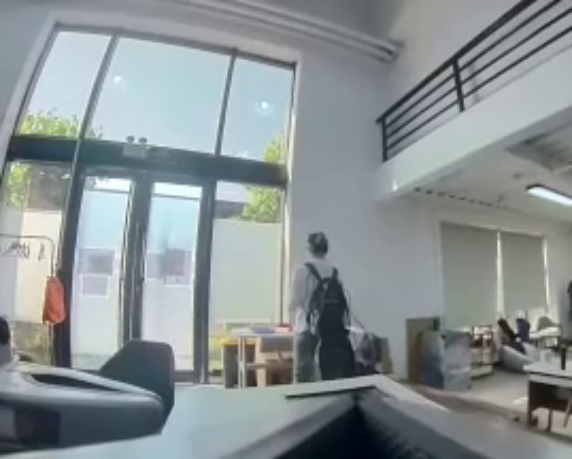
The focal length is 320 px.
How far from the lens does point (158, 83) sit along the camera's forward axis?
13.565 ft

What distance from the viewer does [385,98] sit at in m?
4.67

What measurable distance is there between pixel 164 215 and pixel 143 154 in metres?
0.80

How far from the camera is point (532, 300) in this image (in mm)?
4948

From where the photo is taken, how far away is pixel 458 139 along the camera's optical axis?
9.147 feet

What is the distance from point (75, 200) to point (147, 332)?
5.654 ft

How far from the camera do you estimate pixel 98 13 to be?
372.6cm

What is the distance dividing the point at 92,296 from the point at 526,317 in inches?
272.53

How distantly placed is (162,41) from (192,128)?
1444 millimetres

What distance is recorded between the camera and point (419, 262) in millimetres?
4352

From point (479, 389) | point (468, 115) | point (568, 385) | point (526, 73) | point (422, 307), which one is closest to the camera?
point (568, 385)

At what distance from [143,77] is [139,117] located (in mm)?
609

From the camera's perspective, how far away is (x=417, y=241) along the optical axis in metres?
4.41

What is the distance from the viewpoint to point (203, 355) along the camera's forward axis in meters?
3.69

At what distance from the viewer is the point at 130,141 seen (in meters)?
3.88

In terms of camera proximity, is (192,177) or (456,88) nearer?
(456,88)

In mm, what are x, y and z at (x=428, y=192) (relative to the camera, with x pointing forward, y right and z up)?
(4473, 2117, 578)

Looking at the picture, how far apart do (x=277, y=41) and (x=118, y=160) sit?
268.9 centimetres

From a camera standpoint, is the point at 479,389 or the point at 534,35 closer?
the point at 534,35

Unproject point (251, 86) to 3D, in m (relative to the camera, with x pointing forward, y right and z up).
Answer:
(4.486, -0.540, 2.045)

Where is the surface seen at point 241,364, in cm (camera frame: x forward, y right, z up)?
(287.8, -44.3, -123.3)

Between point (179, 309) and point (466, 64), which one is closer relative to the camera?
point (466, 64)

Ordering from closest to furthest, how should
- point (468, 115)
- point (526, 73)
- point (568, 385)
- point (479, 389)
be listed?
point (568, 385) → point (526, 73) → point (468, 115) → point (479, 389)
